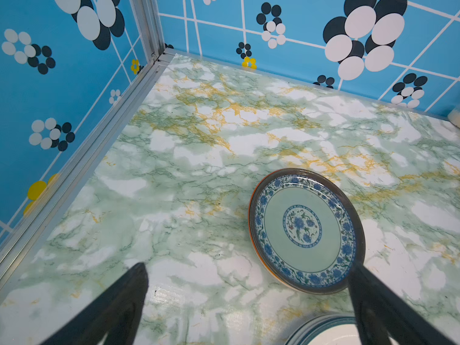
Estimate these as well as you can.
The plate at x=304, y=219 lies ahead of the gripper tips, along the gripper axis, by 15.2 centimetres.
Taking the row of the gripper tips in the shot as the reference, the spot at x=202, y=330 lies below it.
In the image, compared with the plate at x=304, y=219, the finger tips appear lower.
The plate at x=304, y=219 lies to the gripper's right.
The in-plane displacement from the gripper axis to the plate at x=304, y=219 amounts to 8.3 centimetres to the right and 11.0 centimetres down.
